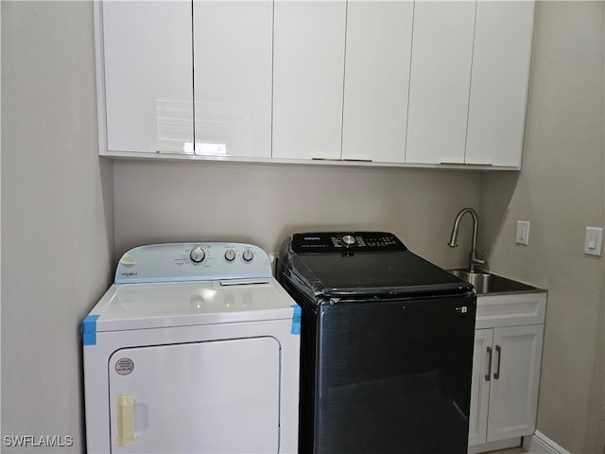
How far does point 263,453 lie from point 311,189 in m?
1.28

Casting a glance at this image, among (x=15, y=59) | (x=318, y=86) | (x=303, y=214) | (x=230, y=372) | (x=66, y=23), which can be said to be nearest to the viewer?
(x=15, y=59)

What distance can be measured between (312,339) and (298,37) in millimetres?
1260

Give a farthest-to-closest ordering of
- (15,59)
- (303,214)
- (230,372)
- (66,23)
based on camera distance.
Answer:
1. (303,214)
2. (230,372)
3. (66,23)
4. (15,59)

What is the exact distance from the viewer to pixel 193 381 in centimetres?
132

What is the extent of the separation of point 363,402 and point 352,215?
108 centimetres

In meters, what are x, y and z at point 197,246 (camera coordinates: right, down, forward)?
(-0.49, 0.09, 1.81)

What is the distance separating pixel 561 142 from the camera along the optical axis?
6.30ft

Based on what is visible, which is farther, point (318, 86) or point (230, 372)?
point (318, 86)

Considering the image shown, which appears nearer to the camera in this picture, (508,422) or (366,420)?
(366,420)

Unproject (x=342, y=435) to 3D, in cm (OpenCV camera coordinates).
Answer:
(15, 76, 142)

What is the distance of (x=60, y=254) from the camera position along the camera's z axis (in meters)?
1.07

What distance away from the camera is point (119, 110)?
1.53 m

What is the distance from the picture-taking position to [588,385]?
1.81m

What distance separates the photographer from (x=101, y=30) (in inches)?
58.7

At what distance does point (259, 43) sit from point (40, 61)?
94 centimetres

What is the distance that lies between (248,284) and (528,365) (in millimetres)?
1535

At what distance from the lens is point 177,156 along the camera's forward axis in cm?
161

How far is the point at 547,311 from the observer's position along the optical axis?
202 cm

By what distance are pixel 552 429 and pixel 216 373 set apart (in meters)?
1.78

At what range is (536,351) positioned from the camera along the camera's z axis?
204 centimetres

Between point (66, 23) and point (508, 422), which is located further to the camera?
point (508, 422)

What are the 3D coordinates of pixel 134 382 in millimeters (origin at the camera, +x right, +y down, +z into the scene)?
(-545, 505, 1269)
